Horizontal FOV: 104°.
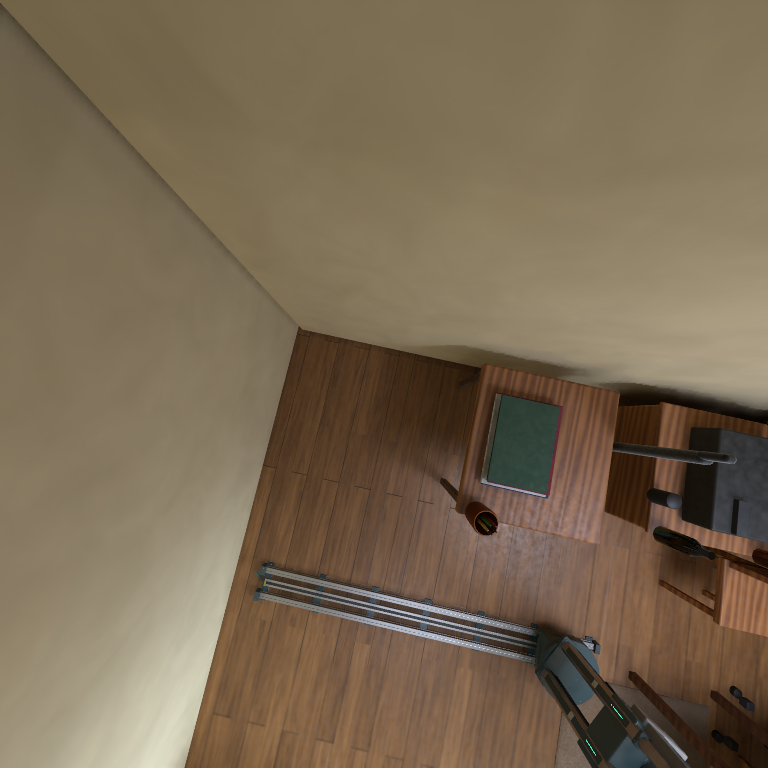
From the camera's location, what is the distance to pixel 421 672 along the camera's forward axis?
240.7 centimetres

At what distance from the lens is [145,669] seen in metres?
1.561

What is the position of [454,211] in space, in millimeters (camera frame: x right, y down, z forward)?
(203, -497, 859)

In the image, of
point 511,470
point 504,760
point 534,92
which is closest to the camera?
point 534,92

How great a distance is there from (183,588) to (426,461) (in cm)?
184.1

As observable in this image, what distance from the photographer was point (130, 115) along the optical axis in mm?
774

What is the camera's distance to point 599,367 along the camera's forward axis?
194.9 cm

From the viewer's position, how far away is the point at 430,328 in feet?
6.292

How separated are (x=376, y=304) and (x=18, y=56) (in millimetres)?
1326

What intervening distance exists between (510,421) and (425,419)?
3.008 feet

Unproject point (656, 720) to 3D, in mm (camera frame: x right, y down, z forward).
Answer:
(2158, 2665, 2358)

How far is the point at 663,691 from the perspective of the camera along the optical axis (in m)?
2.395

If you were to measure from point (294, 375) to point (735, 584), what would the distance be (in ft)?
11.728

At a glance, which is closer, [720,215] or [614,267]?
[720,215]

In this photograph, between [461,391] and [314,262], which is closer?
[314,262]

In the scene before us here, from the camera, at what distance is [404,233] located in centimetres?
100.9

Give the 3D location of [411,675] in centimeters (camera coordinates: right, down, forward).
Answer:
(22.2, 235.4, 240.5)

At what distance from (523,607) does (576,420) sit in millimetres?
1713

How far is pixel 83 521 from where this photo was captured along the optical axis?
102.9cm

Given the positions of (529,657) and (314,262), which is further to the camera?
(529,657)

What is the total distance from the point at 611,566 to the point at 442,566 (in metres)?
1.419

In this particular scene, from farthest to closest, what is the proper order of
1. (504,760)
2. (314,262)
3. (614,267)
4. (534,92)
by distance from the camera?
(504,760), (314,262), (614,267), (534,92)

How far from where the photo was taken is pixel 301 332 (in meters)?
2.718
